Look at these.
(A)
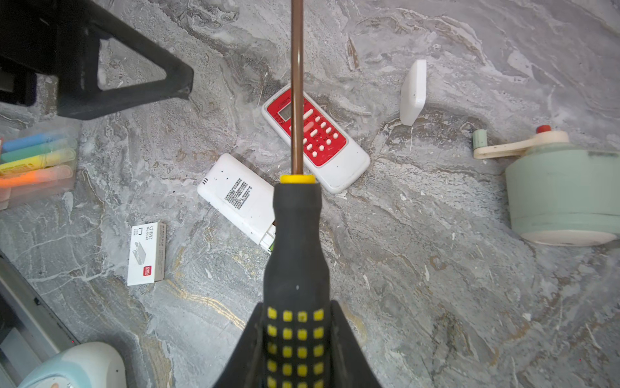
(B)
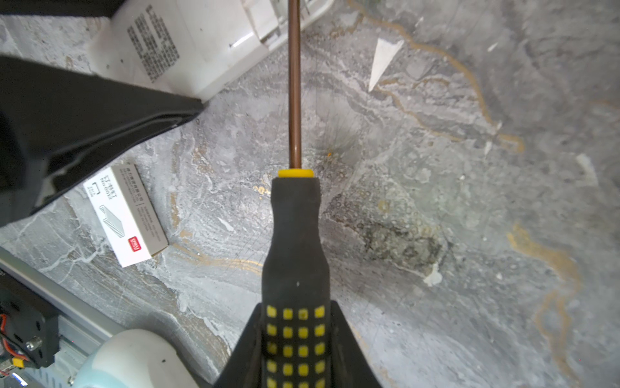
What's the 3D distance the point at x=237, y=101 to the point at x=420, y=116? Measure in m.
0.087 m

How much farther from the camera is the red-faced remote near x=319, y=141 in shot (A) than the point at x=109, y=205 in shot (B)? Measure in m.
0.098 m

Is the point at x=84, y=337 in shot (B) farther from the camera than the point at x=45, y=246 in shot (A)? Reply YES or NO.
NO

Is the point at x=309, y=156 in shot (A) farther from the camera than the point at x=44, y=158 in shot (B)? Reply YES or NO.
YES

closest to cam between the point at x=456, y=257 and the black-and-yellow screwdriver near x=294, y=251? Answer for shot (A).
the black-and-yellow screwdriver near x=294, y=251

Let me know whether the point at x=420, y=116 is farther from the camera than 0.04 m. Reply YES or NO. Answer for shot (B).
YES

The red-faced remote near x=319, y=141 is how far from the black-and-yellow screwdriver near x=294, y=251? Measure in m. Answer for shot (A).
0.174 m

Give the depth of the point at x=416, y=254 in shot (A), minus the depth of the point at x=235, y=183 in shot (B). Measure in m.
0.081 m

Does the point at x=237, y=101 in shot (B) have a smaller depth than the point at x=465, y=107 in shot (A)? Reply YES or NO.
YES

